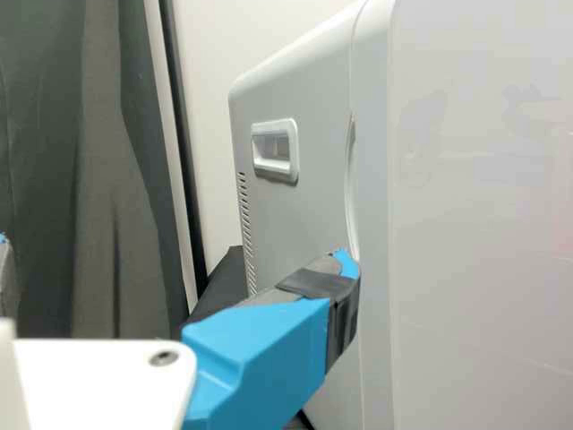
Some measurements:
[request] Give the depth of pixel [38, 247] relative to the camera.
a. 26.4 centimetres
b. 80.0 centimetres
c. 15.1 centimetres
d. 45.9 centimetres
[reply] b. 80.0 centimetres
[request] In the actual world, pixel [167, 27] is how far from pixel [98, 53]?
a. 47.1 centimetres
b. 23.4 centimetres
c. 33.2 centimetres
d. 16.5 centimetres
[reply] b. 23.4 centimetres
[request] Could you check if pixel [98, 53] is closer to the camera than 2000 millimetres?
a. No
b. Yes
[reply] b. Yes
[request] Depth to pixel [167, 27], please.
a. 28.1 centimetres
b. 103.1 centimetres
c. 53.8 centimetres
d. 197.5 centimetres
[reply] b. 103.1 centimetres
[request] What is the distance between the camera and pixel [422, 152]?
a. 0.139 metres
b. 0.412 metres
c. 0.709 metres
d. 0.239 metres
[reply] d. 0.239 metres
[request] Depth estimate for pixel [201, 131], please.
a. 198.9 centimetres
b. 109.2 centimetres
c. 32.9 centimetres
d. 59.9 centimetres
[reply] b. 109.2 centimetres
